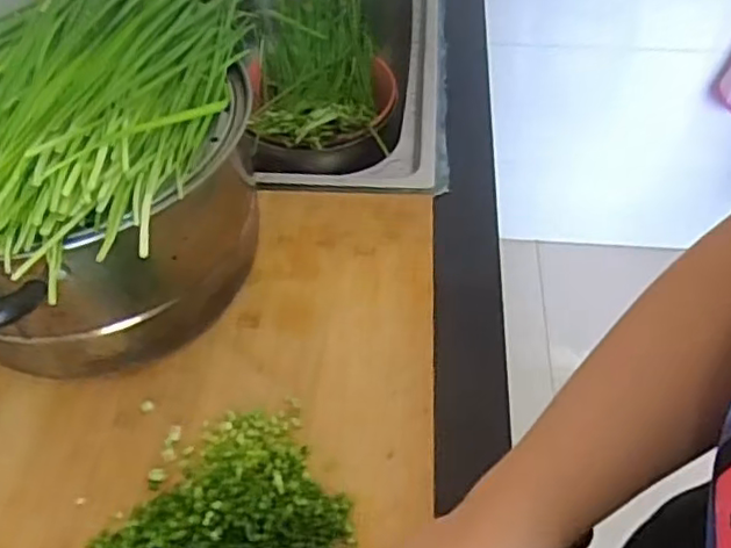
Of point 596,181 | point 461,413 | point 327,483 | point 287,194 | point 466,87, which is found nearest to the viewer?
point 327,483

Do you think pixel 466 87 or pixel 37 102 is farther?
pixel 466 87

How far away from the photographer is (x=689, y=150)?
1443mm

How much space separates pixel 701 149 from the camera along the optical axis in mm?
1439

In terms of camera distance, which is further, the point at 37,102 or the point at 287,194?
the point at 287,194

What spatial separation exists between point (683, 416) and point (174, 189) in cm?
31.8

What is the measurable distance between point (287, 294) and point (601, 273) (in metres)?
1.205

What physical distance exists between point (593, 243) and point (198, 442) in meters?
1.275

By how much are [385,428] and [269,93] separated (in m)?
0.696

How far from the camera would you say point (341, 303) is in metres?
0.609

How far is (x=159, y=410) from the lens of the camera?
0.546 meters

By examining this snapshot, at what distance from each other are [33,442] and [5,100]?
9.85 inches

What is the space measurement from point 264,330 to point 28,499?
20.5cm

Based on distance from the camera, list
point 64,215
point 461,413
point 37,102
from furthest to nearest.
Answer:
1. point 461,413
2. point 37,102
3. point 64,215

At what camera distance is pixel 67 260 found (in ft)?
1.463

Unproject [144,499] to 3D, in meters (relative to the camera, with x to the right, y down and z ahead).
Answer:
(-0.152, 0.154, 0.502)

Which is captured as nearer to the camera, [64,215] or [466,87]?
[64,215]

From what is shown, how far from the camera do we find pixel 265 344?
1.908 feet

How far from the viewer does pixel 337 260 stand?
64.4 cm

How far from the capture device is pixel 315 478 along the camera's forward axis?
51.3cm

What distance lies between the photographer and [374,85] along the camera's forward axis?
3.437 ft

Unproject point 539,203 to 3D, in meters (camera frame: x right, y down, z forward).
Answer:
(0.381, -0.157, 1.539)

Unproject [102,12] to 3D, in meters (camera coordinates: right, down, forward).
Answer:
(-0.202, -0.202, 0.526)
